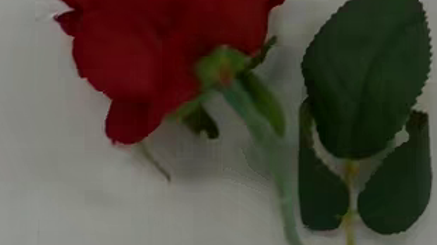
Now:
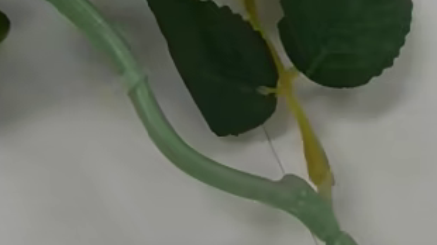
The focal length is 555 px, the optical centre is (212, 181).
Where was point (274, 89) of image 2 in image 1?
[342, 216]
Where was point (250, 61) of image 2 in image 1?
[338, 201]
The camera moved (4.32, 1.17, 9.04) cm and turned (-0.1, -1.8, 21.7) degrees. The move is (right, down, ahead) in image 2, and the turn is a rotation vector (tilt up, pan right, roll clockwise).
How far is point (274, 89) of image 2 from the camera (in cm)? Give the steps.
Match in image 1: (342, 216)
Lens distortion: small
With the camera's turn undone = (342, 216) rotated by (0.1, 1.8, -21.7) degrees = (364, 161)
Parallax in x = 364 - 274 = 90 px
Pixels from centre = 364 - 212 = 152 px
Depth = (focal length * move right - pixels from centre * move ahead) / parallax = (555 * 4.32 - 152 * 9.04) / 90 = (2397.6 - 1374.08) / 90 = 1023.52 / 90 = 11.4 cm
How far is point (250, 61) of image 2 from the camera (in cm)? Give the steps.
Match in image 1: (338, 201)
Lens distortion: small
With the camera's turn undone = (338, 201) rotated by (0.1, 1.8, -21.7) degrees = (354, 149)
Parallax in x = 354 - 250 = 104 px
Pixels from centre = 354 - 212 = 142 px
Depth = (focal length * move right - pixels from centre * move ahead) / parallax = (555 * 4.32 - 142 * 9.04) / 104 = (2397.6 - 1283.68) / 104 = 1113.92 / 104 = 10.7 cm
